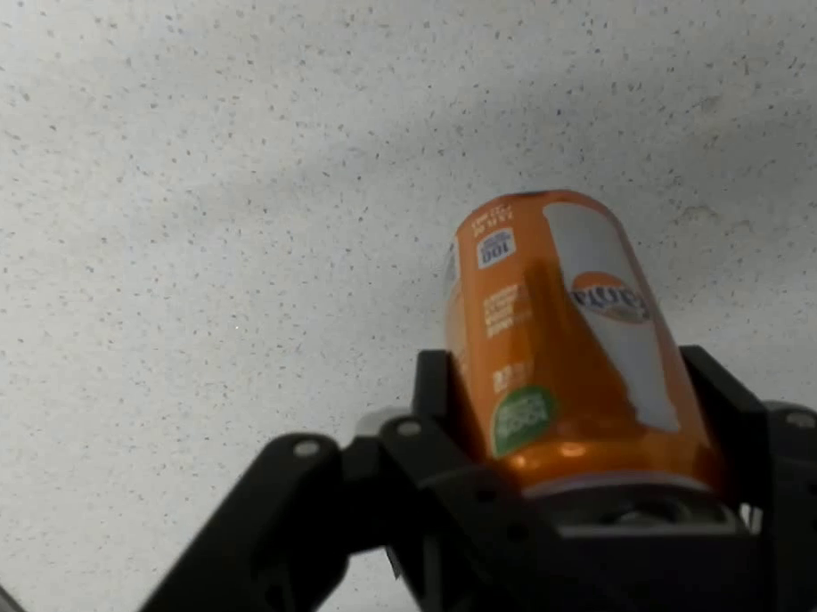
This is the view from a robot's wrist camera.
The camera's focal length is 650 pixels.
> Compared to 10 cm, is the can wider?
nope
